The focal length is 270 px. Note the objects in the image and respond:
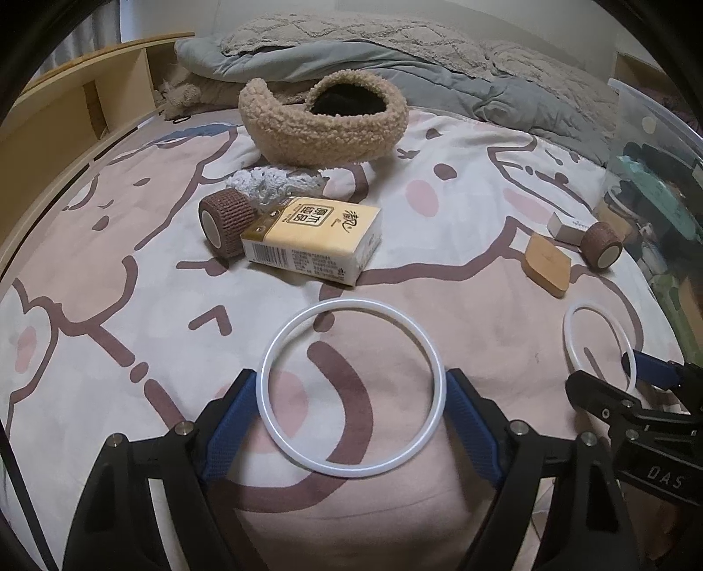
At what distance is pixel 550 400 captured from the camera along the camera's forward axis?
0.340 ft

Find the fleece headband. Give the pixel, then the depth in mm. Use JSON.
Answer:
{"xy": [323, 119], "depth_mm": 155}

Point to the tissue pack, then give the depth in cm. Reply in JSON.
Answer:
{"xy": [314, 240], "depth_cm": 13.9}

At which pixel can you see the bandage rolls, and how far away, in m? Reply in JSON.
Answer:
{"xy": [226, 215], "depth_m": 0.149}

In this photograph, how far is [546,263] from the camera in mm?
156

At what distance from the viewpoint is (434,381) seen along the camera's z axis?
0.11m

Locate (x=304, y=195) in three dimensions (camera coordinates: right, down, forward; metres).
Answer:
(-0.032, -0.077, 0.185)

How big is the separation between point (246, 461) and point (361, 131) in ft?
0.68

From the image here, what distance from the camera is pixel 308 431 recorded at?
10.2cm

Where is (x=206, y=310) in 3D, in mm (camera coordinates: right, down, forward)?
(-84, 5, 144)

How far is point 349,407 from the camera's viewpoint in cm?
10.7

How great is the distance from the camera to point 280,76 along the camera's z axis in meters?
0.43

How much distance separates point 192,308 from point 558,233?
29.0 centimetres

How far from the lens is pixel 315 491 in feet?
0.28

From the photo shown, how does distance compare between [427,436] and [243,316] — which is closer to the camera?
[427,436]

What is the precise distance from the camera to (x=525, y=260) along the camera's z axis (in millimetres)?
157

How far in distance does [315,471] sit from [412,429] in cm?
4.3

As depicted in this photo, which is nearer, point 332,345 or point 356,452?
point 356,452

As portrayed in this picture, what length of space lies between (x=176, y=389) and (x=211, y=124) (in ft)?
1.43

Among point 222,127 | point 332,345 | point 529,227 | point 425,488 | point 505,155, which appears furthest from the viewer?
point 222,127
